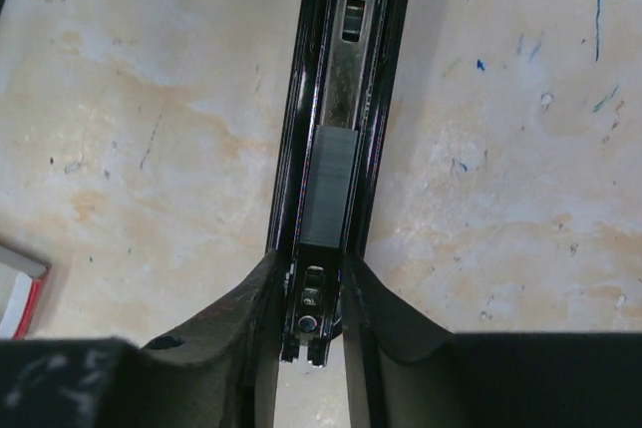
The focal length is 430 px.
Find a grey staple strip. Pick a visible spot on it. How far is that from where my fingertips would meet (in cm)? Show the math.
Where the fingertips would meet: at (314, 259), depth ≈ 14.9 cm
Grey staple strip: at (333, 152), depth ≈ 12.5 cm
Forward = object depth - fingertip depth = 12.5 - 14.9 = -2.4 cm
Right of the fingertips ≈ 0.6 cm
Down from the fingertips ≈ -3.4 cm
Straight-line distance = √(forward² + right² + down²) = √((-2.4)² + 0.6² + (-3.4)²) = 4.2 cm
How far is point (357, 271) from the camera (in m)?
0.118
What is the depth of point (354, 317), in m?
0.089
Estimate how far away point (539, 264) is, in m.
0.162
